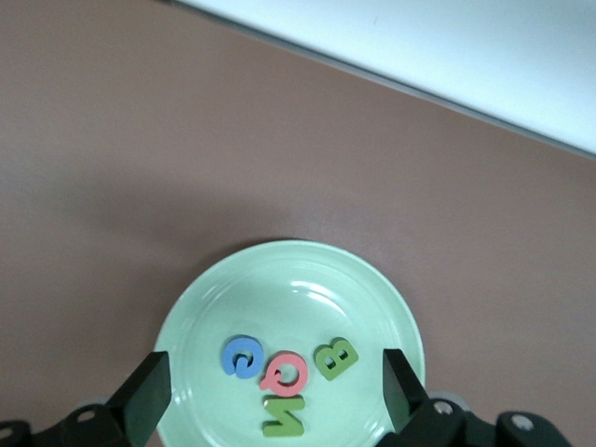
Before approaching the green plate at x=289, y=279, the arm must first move 0.3 centimeters right and 0.6 centimeters up.
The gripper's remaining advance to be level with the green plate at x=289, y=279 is 10.9 centimeters.
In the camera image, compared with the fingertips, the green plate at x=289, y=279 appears higher.
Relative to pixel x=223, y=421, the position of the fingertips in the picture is higher.
